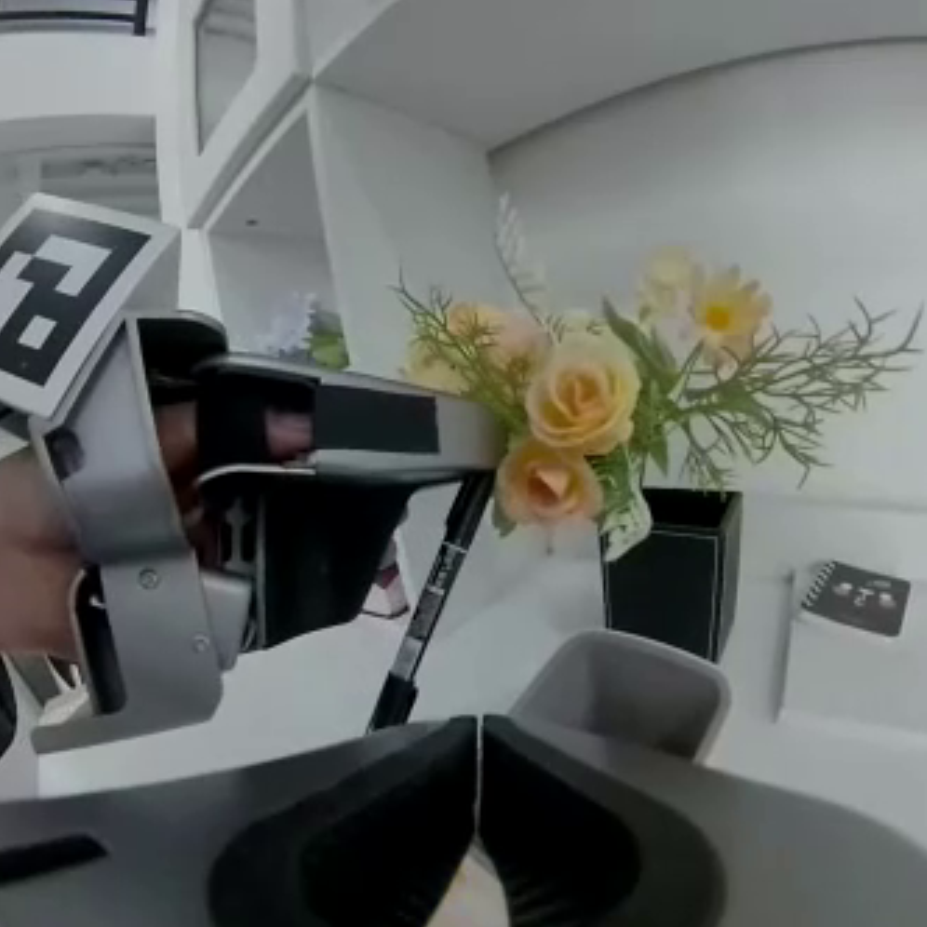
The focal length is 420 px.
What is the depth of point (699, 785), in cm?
6.7
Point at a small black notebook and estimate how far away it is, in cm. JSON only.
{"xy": [866, 601], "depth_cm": 27.2}
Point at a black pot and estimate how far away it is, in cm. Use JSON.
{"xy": [674, 584], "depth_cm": 26.9}
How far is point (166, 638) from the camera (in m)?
0.095
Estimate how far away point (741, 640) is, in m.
0.306
